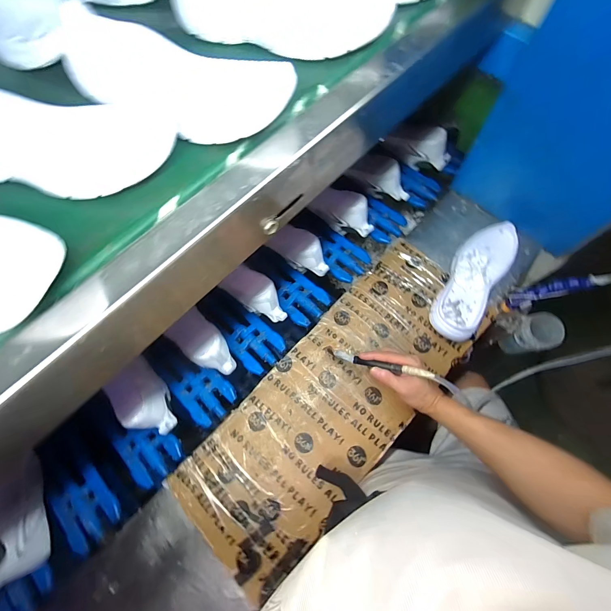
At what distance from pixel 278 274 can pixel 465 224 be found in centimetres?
45.1

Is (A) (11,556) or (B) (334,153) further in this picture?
(A) (11,556)

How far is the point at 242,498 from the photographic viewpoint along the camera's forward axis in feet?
1.713

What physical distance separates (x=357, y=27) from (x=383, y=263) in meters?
0.421

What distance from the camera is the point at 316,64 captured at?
13.08 inches

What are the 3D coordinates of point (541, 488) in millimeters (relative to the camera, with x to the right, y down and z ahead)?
(302, 234, 392)

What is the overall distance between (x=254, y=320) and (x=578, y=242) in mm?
718

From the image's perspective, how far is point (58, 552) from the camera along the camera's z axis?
1.747ft

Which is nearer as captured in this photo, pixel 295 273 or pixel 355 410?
pixel 355 410

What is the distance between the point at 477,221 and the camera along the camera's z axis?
0.712 m

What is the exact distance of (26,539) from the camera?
1.681 feet

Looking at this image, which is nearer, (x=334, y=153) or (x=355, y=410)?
(x=334, y=153)

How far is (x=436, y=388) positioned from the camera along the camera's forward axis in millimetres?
509

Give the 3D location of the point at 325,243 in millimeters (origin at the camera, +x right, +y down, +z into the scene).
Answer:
(47, -147, 730)

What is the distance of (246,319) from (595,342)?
75.3 centimetres

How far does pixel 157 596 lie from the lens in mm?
487

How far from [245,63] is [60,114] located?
7.38 inches

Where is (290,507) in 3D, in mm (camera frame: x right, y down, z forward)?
(-25, 338, 511)

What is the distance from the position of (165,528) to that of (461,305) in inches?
26.59

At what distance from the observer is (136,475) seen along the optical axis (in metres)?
0.587

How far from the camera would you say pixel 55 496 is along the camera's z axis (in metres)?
0.561

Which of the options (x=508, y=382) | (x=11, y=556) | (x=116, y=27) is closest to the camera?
(x=116, y=27)

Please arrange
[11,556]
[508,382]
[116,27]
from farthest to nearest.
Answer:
[508,382]
[11,556]
[116,27]
